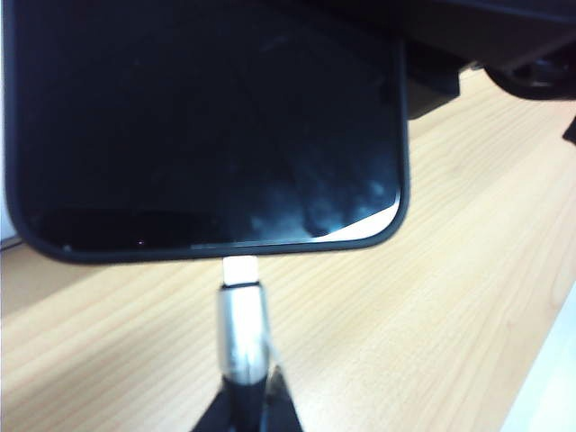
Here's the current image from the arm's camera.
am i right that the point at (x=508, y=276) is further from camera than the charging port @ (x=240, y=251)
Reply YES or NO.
YES

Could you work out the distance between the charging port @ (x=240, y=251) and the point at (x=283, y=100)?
That's roughly 0.032 m.

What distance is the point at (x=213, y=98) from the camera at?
0.081 m.

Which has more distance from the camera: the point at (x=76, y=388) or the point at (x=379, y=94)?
The point at (x=76, y=388) is farther.

